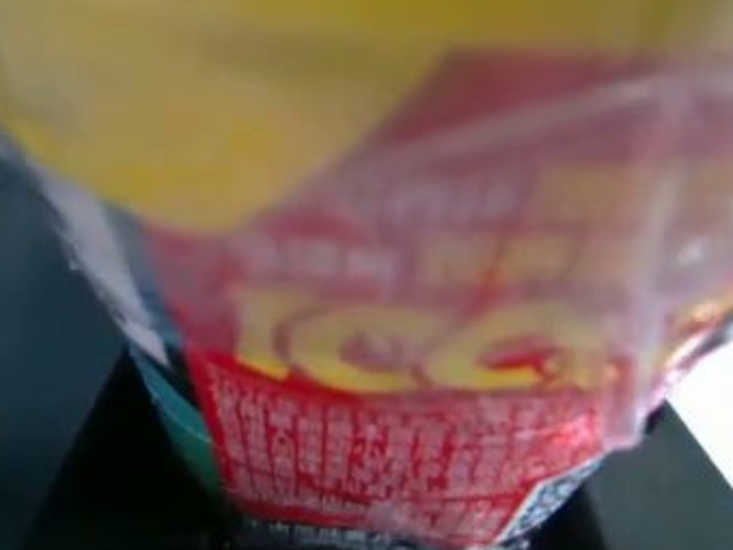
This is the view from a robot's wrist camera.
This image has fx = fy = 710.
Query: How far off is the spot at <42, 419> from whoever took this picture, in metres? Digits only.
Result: 0.277
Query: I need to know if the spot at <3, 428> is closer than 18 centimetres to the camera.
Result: No.
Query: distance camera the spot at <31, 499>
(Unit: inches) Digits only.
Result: 10.3
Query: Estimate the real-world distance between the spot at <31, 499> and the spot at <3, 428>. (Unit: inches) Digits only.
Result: 1.2
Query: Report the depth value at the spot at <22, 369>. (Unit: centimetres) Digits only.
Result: 28.5
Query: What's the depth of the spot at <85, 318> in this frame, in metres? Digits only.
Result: 0.301
